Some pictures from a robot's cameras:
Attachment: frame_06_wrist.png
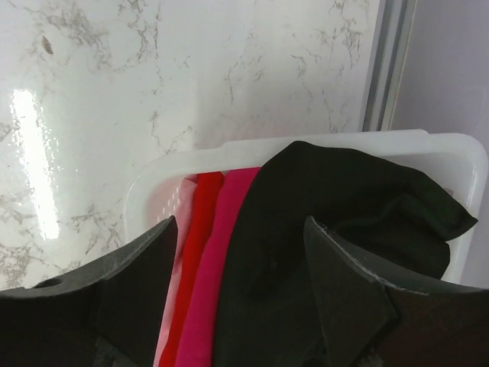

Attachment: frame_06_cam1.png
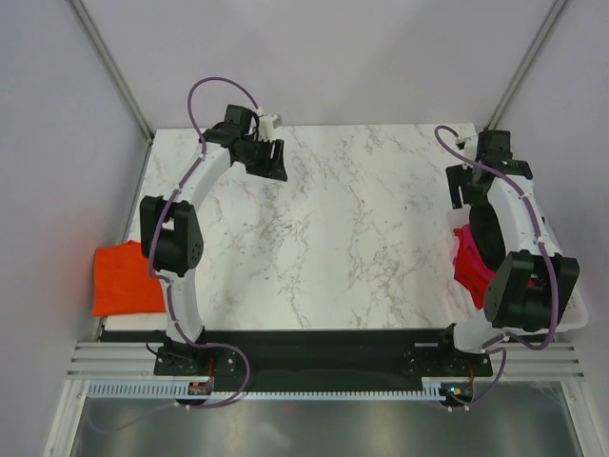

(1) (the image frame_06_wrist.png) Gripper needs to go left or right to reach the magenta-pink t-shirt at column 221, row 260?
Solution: left
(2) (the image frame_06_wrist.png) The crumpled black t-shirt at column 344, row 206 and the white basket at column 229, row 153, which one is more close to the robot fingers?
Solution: the white basket
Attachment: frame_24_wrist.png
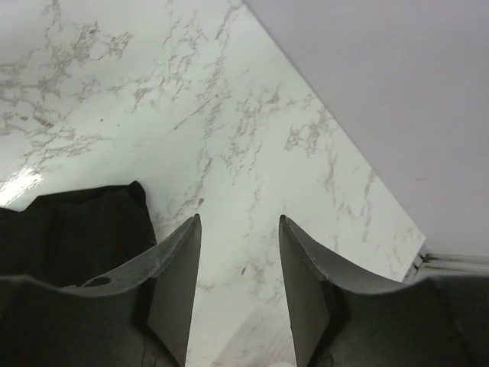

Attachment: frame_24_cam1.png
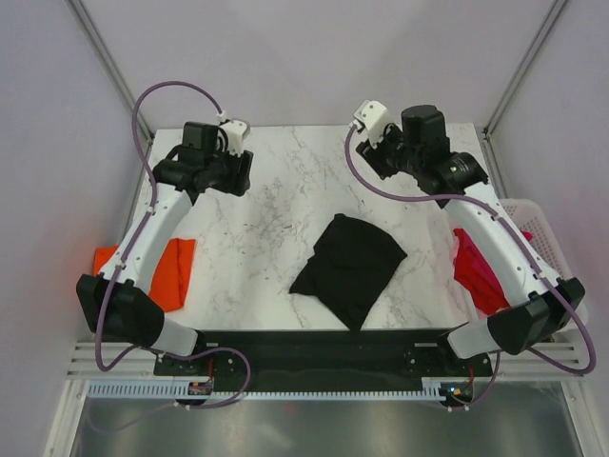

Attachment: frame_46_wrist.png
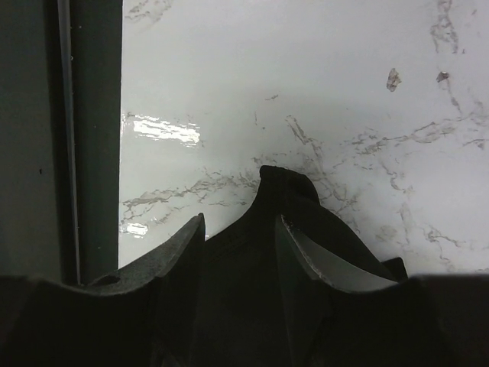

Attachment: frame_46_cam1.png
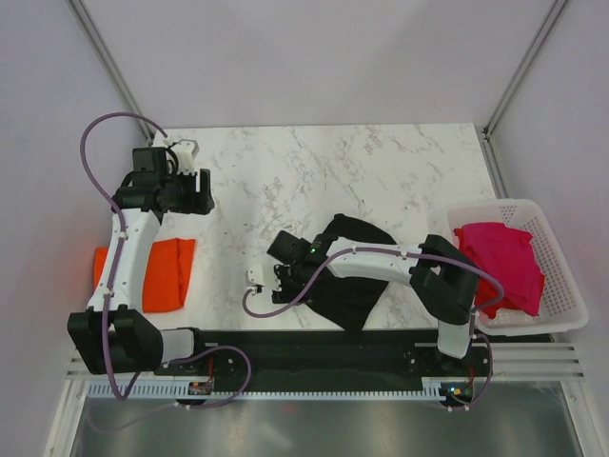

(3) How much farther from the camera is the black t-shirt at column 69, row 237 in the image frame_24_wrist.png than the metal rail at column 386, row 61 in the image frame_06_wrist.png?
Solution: 7.2 cm
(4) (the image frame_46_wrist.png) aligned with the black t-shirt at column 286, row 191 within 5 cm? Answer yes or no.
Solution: yes
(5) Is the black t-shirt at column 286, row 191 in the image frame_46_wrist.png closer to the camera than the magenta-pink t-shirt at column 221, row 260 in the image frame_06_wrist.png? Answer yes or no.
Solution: yes
